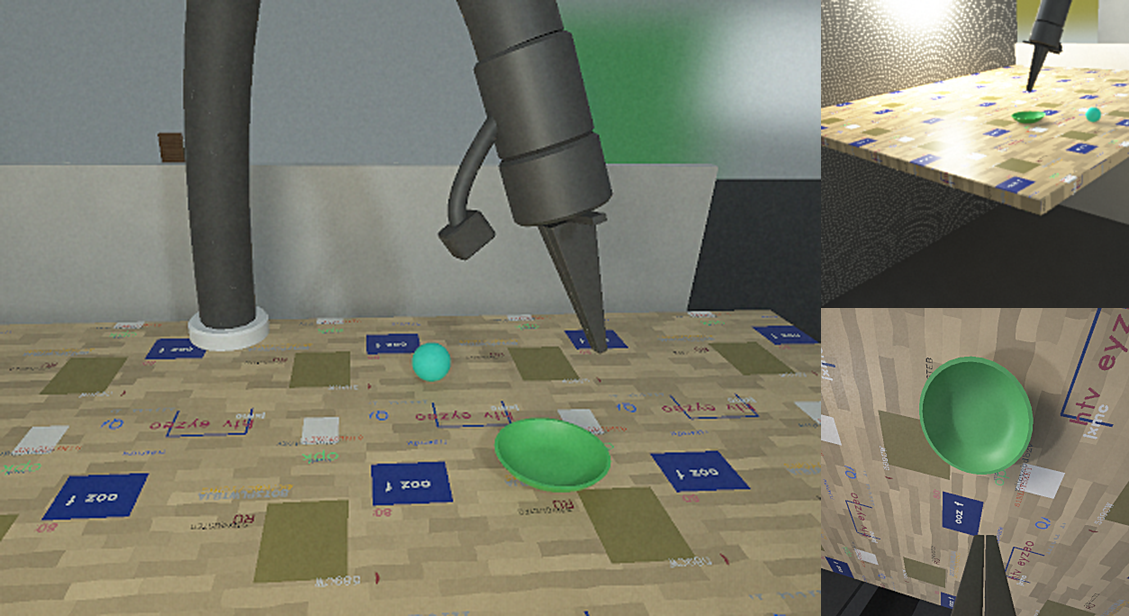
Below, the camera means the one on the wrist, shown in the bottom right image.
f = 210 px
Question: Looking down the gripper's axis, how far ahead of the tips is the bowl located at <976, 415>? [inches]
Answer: 2.9 inches

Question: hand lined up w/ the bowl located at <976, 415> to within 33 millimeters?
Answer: No

